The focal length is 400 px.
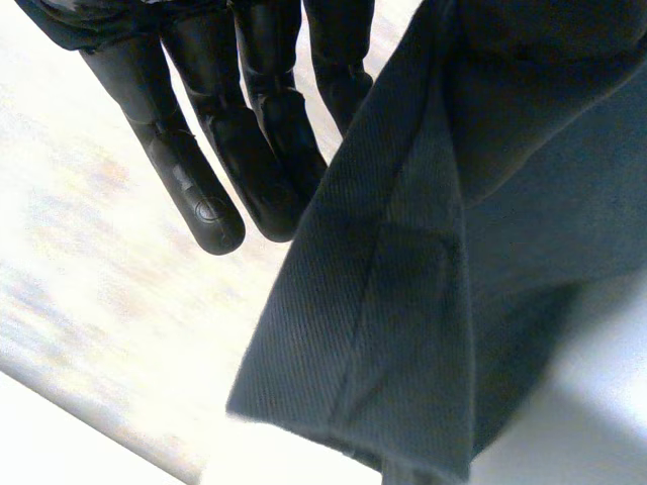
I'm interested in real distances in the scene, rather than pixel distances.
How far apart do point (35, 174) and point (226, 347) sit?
0.366 meters

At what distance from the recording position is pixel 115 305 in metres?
0.581

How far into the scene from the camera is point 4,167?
540mm

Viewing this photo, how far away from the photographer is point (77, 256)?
565mm

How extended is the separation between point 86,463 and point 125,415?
0.284 feet

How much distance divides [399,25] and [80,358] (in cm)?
70.8

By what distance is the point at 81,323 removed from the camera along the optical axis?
573 mm

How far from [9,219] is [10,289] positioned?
9.8 centimetres

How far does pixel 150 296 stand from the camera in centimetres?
59.0

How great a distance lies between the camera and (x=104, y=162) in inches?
22.16

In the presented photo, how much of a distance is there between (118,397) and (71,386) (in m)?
0.068

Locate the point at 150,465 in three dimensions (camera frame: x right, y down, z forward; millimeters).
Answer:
(-266, 335, 600)

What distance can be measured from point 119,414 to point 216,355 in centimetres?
16.6

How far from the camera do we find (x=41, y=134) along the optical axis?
0.545 meters

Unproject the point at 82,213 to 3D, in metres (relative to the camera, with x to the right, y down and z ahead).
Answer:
(-0.346, -0.046, 0.563)

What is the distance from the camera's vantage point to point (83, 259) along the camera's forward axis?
567 millimetres

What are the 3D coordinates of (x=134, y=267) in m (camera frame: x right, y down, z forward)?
(-0.279, 0.032, 0.582)

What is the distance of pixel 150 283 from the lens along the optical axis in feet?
1.930
